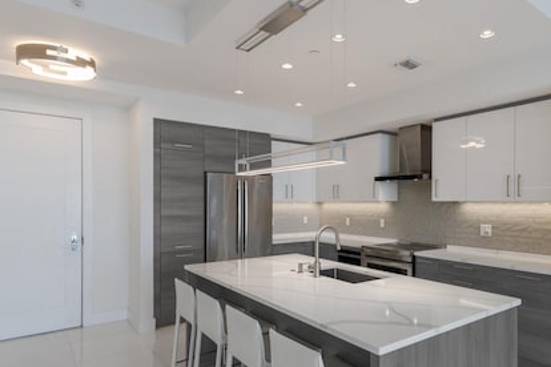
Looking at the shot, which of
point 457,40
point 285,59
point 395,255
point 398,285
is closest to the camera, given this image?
point 398,285

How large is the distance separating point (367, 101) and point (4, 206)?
412 cm

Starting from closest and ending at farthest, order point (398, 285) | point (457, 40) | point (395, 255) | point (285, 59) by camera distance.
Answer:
point (398, 285) < point (457, 40) < point (285, 59) < point (395, 255)

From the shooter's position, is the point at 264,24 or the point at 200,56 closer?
the point at 264,24

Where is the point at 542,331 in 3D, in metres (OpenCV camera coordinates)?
(2.14, 1.19, 2.83)

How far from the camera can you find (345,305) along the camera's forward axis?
2.03 meters

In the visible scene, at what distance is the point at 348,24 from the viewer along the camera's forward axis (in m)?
2.77

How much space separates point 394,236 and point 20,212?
4.32 meters

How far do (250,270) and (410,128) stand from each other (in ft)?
8.81

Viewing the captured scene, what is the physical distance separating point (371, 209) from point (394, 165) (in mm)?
841

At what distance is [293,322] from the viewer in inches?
95.8

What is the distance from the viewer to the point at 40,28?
313 cm

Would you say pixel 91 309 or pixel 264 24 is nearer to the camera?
pixel 264 24

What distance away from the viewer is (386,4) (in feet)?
8.01

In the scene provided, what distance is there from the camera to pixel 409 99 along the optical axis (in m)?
4.19

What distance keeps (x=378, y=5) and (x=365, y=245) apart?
9.70 feet

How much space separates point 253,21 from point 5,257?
363 centimetres

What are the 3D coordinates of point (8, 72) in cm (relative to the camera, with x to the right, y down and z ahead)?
(-239, -100, 400)

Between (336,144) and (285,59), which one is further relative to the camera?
(285,59)

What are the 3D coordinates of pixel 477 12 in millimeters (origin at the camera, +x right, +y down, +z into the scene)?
(1328, -1123, 2449)

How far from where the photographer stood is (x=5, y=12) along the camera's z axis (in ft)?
9.55

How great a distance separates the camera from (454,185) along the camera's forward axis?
3.90m

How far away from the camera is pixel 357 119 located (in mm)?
4974
